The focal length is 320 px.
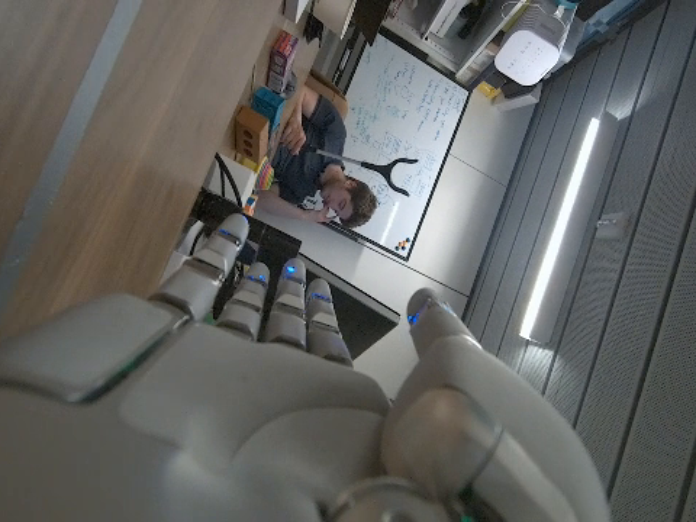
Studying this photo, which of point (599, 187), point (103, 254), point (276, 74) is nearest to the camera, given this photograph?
point (103, 254)

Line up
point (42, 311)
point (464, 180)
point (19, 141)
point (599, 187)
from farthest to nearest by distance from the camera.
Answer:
point (464, 180) → point (599, 187) → point (42, 311) → point (19, 141)

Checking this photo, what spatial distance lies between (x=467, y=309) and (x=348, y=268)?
3.139 ft

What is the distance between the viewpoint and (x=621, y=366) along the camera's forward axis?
1.314m

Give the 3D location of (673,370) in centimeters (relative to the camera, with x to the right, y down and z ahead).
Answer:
(117.7, 36.7, 115.1)

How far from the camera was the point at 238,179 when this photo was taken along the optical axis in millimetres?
611

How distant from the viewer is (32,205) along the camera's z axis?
18.8 centimetres

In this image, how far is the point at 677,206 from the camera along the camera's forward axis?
1.350m

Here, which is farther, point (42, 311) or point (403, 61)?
point (403, 61)

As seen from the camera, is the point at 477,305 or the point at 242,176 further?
the point at 477,305

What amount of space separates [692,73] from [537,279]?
43.38 inches

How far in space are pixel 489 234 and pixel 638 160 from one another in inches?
38.68

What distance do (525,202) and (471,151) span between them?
1.722 ft

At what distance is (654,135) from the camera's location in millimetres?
1573

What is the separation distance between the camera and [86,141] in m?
0.211

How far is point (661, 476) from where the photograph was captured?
1.070 meters

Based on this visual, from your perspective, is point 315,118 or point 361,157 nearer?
point 315,118

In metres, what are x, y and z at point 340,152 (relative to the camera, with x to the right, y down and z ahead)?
(-0.039, -0.486, 1.577)

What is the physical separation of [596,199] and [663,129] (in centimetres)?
37.1

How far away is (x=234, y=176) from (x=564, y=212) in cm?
179.0

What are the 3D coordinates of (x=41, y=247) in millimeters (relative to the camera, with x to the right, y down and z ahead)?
(-197, -8, 208)

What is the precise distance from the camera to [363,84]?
6.640ft

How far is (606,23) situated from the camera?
2065 millimetres
